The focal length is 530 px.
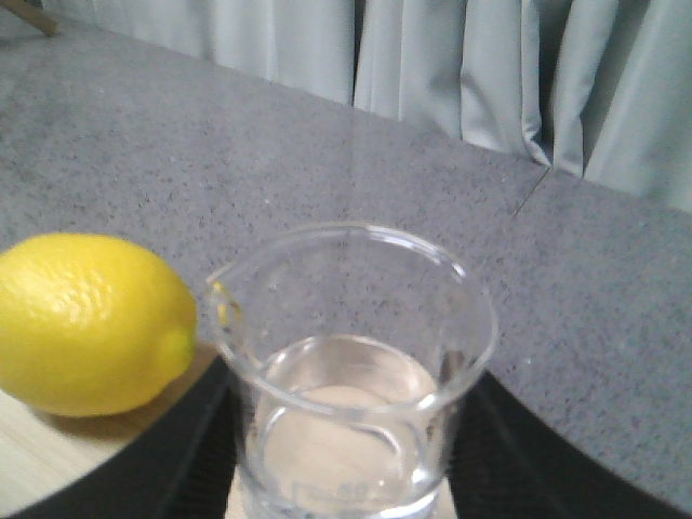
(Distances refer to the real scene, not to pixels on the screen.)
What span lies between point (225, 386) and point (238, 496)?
0.102 metres

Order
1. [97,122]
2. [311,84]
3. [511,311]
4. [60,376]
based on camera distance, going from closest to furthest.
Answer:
[60,376] → [511,311] → [97,122] → [311,84]

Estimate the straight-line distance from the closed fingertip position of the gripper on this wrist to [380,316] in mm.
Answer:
19

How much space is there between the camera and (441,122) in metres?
0.502

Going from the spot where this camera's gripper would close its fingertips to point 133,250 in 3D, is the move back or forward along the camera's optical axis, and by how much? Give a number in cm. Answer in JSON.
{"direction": "forward", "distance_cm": 7.7}

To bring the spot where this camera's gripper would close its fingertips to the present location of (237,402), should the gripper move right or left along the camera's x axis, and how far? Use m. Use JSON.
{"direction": "left", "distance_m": 0.022}

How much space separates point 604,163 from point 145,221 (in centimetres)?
35.7

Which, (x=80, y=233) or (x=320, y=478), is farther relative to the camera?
(x=80, y=233)

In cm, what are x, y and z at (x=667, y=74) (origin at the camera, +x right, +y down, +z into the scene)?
(22.8, -12.5, 38.3)

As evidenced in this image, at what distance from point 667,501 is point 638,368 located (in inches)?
2.99

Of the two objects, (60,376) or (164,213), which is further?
(164,213)

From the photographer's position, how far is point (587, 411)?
0.834 ft

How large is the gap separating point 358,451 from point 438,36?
1.430 feet

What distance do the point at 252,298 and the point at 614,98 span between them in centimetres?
40.1

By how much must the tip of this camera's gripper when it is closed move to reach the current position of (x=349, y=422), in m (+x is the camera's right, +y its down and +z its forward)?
(-0.001, -0.005, -0.036)

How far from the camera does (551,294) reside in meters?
0.324

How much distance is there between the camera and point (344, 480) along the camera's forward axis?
9.3 centimetres

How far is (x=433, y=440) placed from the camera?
89 mm

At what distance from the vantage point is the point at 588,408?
25.5 centimetres

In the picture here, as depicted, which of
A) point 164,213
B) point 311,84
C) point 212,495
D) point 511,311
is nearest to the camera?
point 212,495

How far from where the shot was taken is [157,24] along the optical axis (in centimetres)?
63.9

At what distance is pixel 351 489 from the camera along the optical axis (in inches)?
3.70

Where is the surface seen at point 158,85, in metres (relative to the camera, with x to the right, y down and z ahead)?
(-0.198, -0.167, 0.550)

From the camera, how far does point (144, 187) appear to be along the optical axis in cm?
38.6

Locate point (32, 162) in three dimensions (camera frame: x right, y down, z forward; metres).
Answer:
(-0.239, -0.065, 0.403)

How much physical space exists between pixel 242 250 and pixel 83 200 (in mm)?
124

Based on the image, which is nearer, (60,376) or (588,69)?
(60,376)
